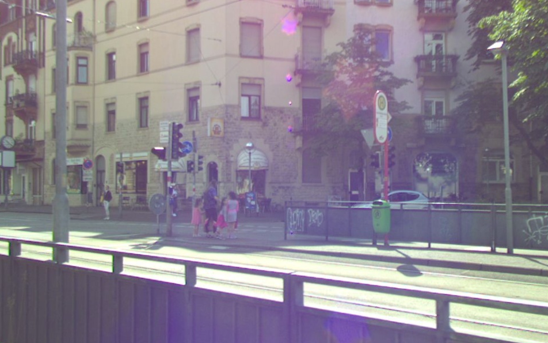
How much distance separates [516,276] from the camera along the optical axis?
9120mm

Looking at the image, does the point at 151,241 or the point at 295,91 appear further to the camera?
the point at 295,91

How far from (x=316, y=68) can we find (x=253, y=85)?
3944 millimetres

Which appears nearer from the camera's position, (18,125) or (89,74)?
(89,74)

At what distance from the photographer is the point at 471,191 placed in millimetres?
33987

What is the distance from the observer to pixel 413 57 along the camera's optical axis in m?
34.2

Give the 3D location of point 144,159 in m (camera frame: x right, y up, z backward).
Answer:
(-8.30, 0.73, -36.95)

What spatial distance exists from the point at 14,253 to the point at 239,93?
20306 millimetres

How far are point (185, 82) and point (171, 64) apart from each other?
1784 mm

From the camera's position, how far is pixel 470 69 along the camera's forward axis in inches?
1349

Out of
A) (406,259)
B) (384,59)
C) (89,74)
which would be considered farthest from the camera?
(89,74)

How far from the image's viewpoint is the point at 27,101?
46698 millimetres

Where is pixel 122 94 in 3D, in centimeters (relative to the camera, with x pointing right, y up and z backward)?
(-1015, 504, -3884)

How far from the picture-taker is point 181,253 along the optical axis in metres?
13.2

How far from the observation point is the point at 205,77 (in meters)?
33.2

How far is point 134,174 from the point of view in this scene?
41.6m

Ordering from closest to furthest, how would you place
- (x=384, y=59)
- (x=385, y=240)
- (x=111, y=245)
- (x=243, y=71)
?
(x=385, y=240), (x=111, y=245), (x=243, y=71), (x=384, y=59)

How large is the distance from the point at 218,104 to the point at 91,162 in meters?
8.66

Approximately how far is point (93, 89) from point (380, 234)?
1284 inches

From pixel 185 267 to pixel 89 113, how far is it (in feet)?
109

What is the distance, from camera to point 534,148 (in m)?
30.8

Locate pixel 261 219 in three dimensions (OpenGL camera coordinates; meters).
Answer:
(-0.60, -2.31, -28.28)

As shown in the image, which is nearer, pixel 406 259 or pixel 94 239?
pixel 406 259
